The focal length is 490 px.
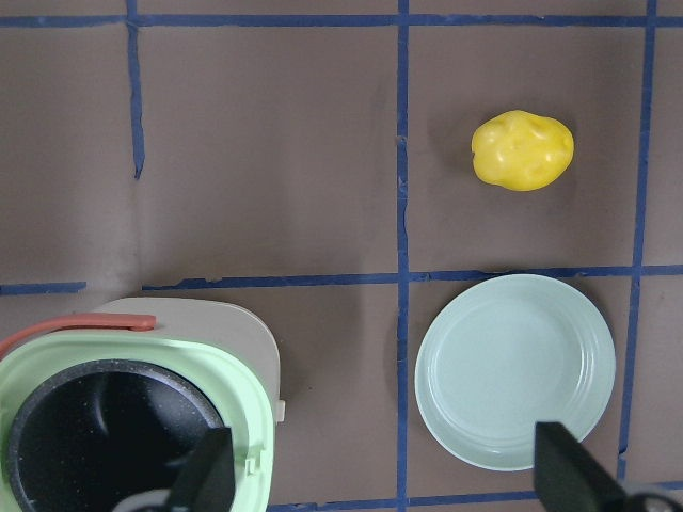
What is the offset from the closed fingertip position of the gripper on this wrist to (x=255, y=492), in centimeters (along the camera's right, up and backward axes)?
(-7.0, -9.3, -15.6)

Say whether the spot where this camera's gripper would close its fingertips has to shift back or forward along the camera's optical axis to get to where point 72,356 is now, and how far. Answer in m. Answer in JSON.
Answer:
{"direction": "forward", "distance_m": 0.150}

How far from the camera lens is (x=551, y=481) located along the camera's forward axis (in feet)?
0.444

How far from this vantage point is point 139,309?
399 millimetres

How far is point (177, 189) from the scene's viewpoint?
1.502ft

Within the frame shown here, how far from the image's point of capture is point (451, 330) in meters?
0.481

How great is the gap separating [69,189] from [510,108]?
417mm

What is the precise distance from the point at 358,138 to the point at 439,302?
0.584ft

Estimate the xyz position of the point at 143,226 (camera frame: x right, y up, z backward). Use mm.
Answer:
(-191, 24, -460)

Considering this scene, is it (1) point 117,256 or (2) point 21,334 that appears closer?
(2) point 21,334

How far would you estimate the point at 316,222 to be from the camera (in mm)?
469

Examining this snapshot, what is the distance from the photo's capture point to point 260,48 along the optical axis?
1.462 feet

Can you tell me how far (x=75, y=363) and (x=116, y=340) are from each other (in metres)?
0.032

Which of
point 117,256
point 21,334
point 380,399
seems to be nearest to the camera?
point 21,334

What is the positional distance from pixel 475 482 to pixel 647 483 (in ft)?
0.627

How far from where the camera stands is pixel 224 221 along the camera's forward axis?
0.464 meters

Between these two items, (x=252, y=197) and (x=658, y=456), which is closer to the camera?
(x=252, y=197)

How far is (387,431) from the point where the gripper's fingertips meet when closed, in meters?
0.365

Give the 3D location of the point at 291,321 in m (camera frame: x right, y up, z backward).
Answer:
(-0.055, -0.067, -0.481)

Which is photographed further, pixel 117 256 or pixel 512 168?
pixel 117 256

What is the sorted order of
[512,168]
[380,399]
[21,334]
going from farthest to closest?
[380,399] > [512,168] > [21,334]

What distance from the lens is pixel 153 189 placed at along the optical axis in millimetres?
456

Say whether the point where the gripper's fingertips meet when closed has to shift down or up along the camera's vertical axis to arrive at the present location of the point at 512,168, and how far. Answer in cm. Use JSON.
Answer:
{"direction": "up", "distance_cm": 13.4}

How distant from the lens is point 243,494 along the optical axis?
310 millimetres

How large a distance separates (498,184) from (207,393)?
1.000 feet

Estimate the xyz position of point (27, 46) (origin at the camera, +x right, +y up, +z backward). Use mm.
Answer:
(-284, 183, -434)

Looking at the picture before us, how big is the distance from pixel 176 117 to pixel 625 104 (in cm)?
42.4
